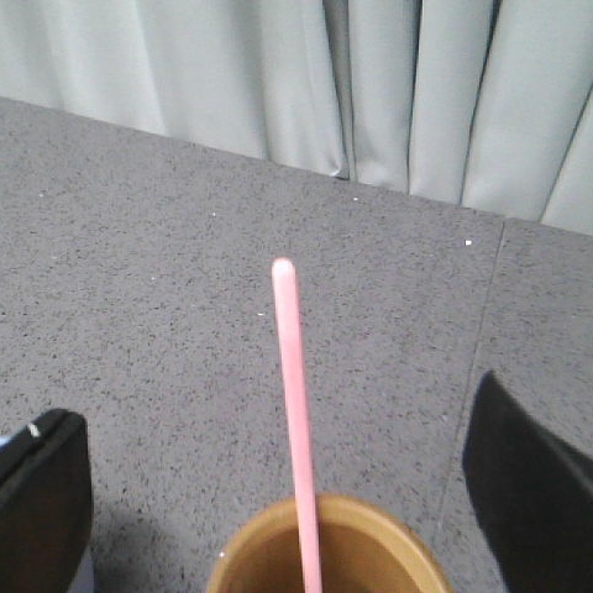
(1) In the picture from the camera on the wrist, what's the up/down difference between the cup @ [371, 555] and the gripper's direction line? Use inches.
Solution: down: 4.0 in
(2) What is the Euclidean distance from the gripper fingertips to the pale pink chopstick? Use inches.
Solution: about 3.4 in
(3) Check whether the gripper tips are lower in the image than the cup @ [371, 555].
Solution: no
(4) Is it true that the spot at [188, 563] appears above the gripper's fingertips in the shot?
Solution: no
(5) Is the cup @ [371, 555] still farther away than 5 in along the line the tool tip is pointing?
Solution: no
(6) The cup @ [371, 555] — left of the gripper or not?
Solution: no
